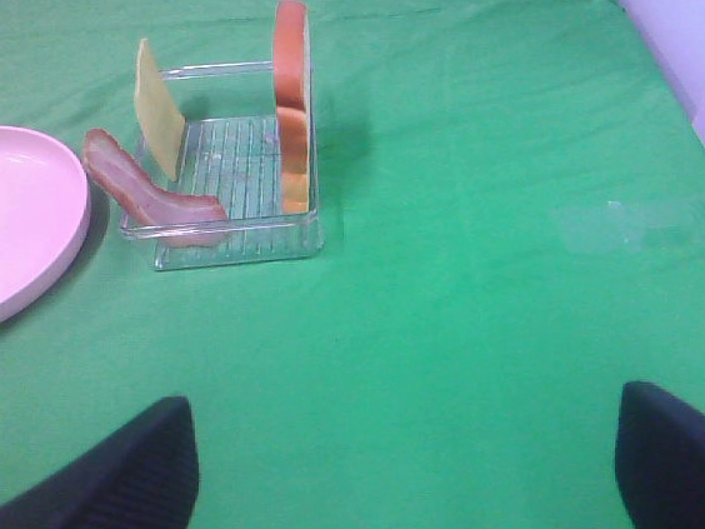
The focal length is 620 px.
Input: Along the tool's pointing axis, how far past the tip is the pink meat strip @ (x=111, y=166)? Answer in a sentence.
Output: In the pointing direction, the distance still to close between the jaws and the pink meat strip @ (x=111, y=166) is 12.4 inches.
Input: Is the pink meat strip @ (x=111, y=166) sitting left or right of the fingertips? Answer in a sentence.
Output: The pink meat strip @ (x=111, y=166) is positioned to the gripper's left.
